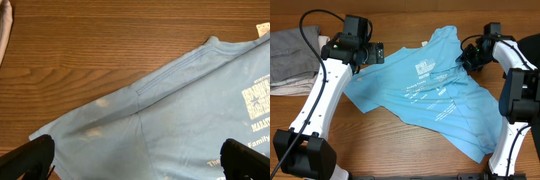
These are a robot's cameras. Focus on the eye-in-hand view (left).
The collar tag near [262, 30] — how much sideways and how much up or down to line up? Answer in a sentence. Relative to where the gripper currently aims, the collar tag near [262, 30] lies 21.9 cm to the right and 1.8 cm up.
